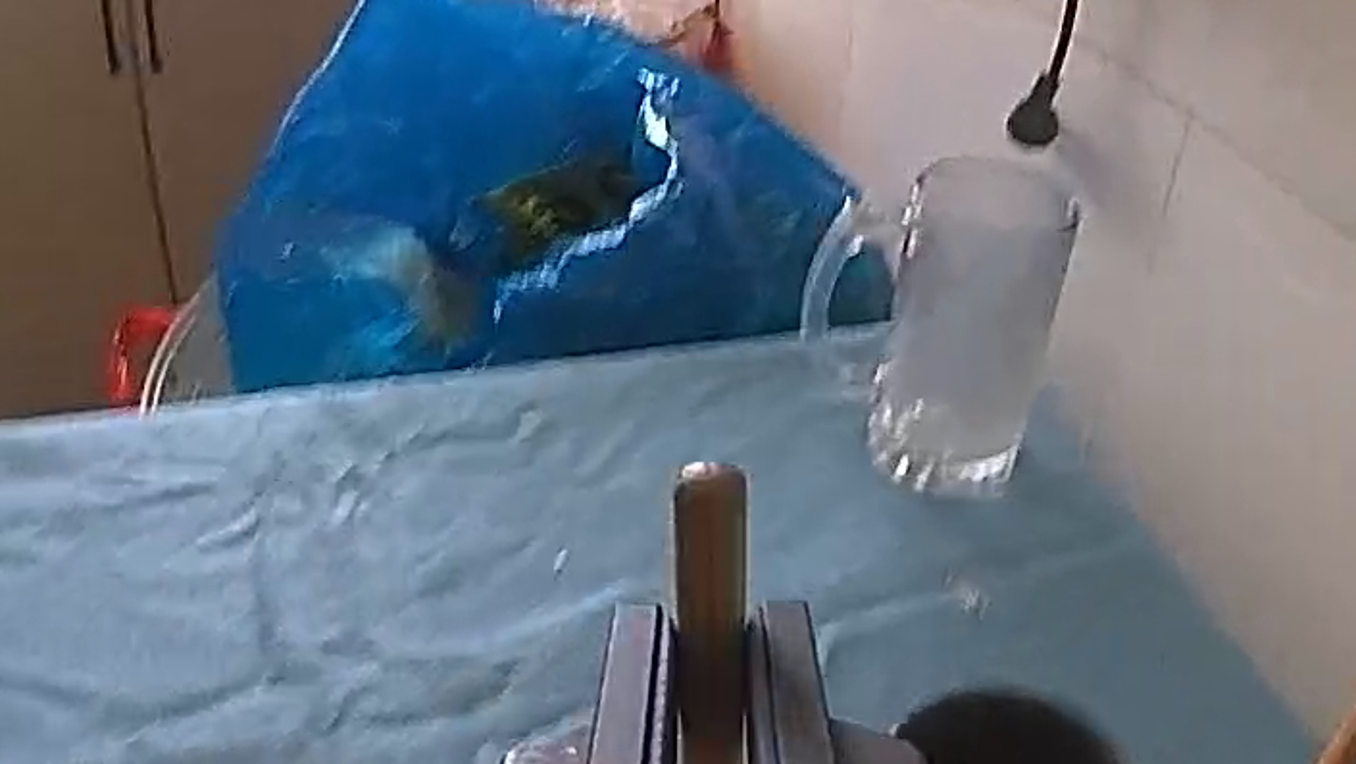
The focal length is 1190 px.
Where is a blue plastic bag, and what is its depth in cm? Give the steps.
Pixel: (493, 179)
Opposite edges: (250, 188), (786, 130)
Size in the image = sqrt((786 - 250)^2 + (188 - 130)^2) = 539 px
Real size ≈ 39.0 cm
Depth = focal length * real size / size in the image = 1190 * 39.0 / 539 = 86.1 cm
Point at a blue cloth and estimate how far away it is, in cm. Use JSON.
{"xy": [33, 691], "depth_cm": 42.2}
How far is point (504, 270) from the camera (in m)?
0.901
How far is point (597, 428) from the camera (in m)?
0.608
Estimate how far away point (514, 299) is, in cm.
68.2
